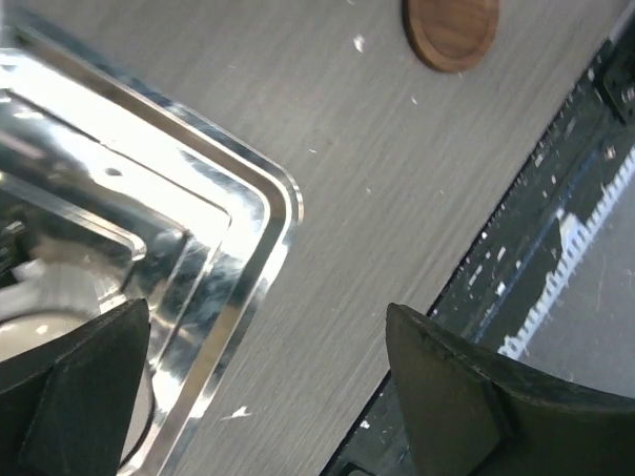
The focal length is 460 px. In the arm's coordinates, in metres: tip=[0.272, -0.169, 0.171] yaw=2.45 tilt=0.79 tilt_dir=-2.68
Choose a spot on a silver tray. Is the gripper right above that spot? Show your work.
Silver tray: at (166, 207)
Where the gripper would land: (174, 245)
Error right in the image ≈ -0.004 m
Error up in the image ≈ 0.025 m
Image right, in the arm's axes = (cos(yaw), sin(yaw)) = (cos(2.45), sin(2.45)) = (-0.770, 0.638)
Image up, in the arm's axes = (-sin(yaw), cos(yaw)) = (-0.638, -0.770)
Move = error right · image right + error up · image up = -0.004 · (-0.770, 0.638) + 0.025 · (-0.638, -0.770) = (-0.013, -0.022) m
Target = tip + move = (0.272, -0.169) + (-0.013, -0.022) = (0.259, -0.191) m
Distance to move = √((-0.013)² + (-0.022)²) = 0.026 m
Lined up (within 0.02 m)? 0.026 ≥ 0.02, so no
